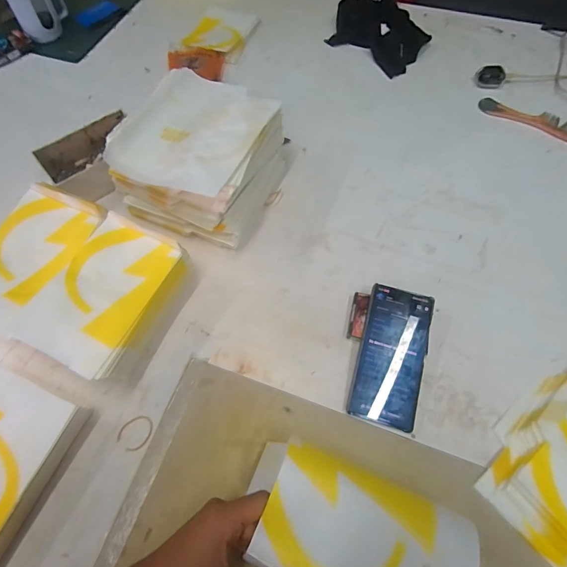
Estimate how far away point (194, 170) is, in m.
0.478
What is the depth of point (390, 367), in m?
0.432
